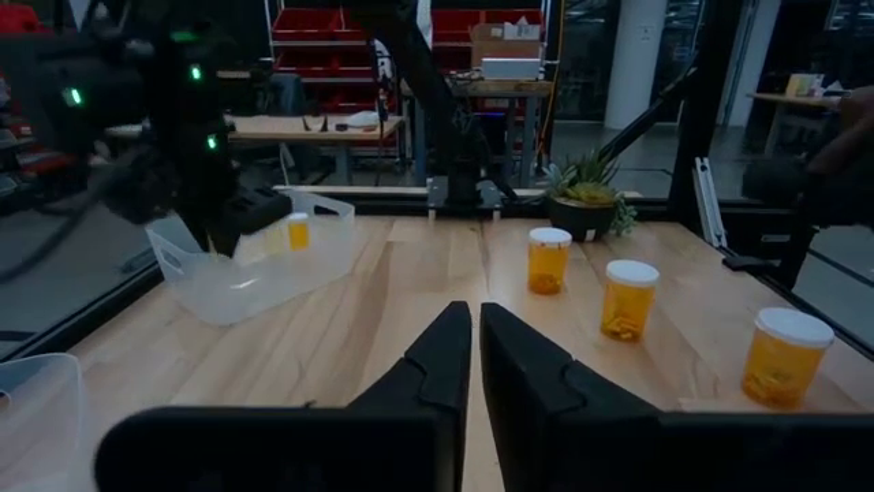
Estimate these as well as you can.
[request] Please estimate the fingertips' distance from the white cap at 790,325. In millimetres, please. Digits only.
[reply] 333
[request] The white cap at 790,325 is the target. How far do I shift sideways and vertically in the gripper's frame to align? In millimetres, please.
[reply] right 250; down 110
